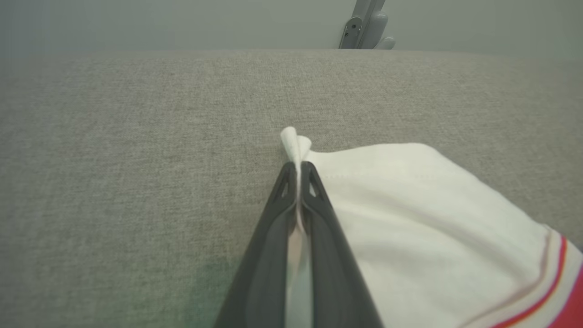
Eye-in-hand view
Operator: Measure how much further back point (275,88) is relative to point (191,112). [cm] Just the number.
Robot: 2.0
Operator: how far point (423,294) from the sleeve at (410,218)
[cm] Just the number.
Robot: 3.1
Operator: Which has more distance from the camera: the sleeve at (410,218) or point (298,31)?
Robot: point (298,31)
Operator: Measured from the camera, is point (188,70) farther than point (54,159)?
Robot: yes
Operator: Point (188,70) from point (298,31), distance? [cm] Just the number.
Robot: 36.0
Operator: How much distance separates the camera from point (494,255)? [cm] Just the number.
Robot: 9.7
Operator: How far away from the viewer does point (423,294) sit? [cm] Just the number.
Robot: 8.7
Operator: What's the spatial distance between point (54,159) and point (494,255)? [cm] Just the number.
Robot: 21.2
